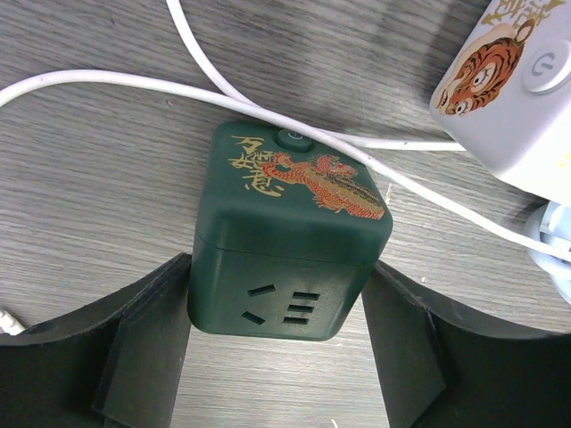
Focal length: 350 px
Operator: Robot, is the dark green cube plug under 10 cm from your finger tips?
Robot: Yes
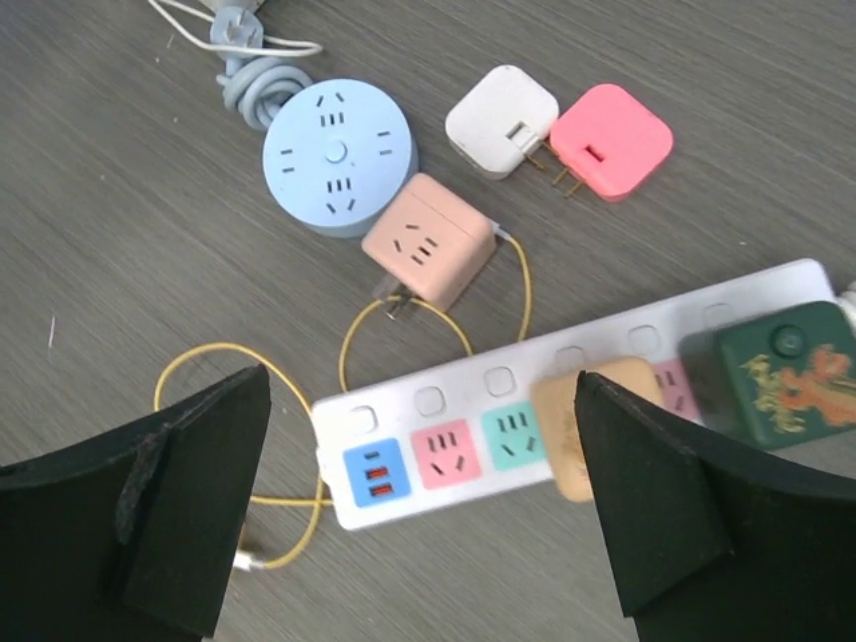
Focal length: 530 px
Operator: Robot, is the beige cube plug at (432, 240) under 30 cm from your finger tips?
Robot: Yes
